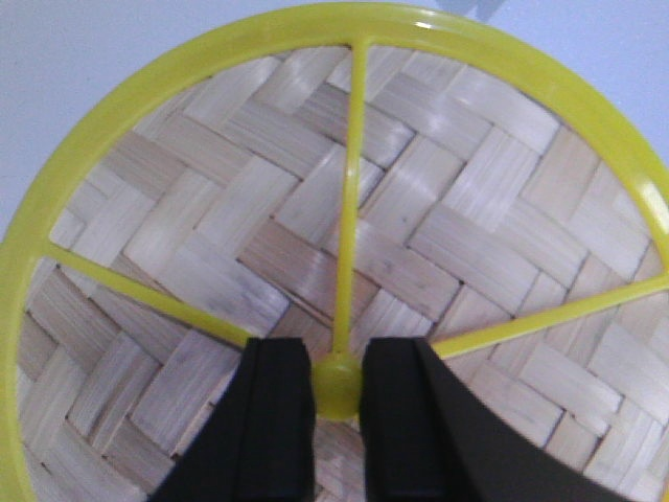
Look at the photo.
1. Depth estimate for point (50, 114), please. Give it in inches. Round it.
Its depth is about 14 inches.
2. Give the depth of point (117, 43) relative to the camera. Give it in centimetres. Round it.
It's 38 centimetres away.
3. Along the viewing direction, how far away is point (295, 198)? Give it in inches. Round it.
Looks like 6 inches.
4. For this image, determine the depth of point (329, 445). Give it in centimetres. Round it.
Estimated at 13 centimetres.
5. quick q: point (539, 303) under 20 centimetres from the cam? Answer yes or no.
Yes
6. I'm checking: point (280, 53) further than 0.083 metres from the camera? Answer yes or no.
Yes
